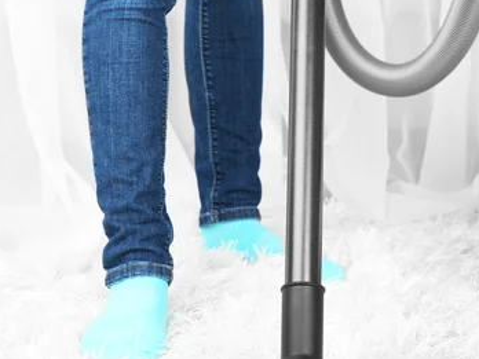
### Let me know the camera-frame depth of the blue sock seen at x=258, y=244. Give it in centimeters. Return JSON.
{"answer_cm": 207.6}

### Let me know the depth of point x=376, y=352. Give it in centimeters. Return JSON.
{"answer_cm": 167.2}

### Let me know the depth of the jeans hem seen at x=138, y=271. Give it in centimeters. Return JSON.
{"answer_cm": 176.9}

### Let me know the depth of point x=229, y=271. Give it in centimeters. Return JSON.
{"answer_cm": 199.4}

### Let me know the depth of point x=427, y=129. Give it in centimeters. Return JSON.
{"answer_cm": 255.9}

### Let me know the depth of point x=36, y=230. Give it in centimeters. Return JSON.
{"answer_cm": 224.4}

